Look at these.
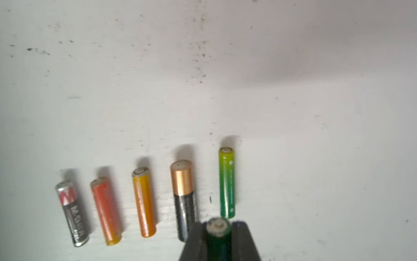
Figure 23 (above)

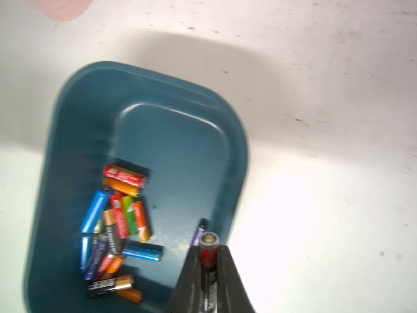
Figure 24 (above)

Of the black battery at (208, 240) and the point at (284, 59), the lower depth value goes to the black battery at (208, 240).
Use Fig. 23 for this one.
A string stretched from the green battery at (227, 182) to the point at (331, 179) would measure 7.1 cm.
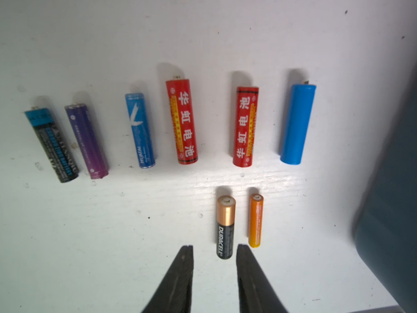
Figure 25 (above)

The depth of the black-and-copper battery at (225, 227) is 13.0 cm.
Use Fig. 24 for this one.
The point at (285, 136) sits 17.9 cm from the camera.
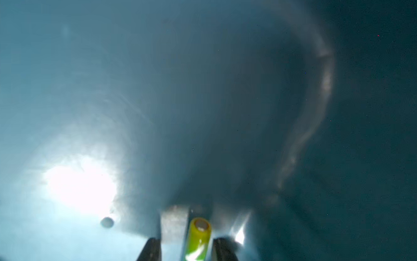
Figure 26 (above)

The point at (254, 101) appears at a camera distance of 9.2 cm.
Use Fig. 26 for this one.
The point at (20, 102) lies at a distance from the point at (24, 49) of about 1.8 cm.
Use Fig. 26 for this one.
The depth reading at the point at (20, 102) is 7.1 cm.
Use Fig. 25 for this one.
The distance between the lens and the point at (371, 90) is 11.3 cm.
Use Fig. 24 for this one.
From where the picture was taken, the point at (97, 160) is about 19.2 cm away.
